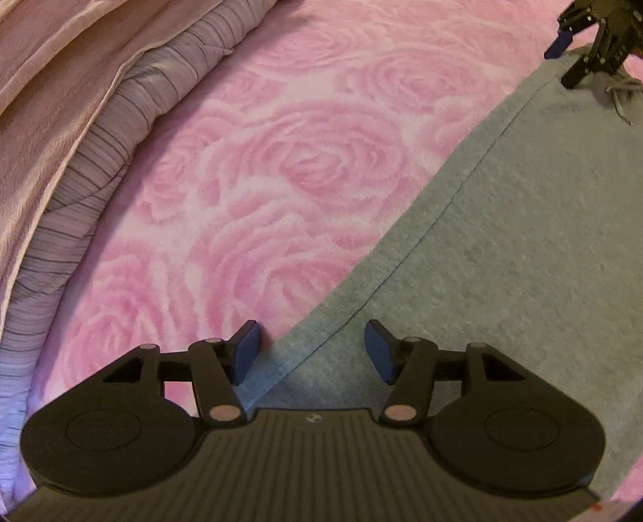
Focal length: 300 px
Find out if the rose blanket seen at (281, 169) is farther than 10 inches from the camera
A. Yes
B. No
B
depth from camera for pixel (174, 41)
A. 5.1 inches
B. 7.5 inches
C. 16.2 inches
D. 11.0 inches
B
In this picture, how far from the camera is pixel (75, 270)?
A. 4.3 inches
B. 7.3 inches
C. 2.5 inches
B
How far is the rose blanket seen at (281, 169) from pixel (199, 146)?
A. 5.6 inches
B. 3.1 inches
B
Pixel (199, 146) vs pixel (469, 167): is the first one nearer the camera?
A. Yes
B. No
B
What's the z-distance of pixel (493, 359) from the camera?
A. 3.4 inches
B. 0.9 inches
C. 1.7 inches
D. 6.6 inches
A
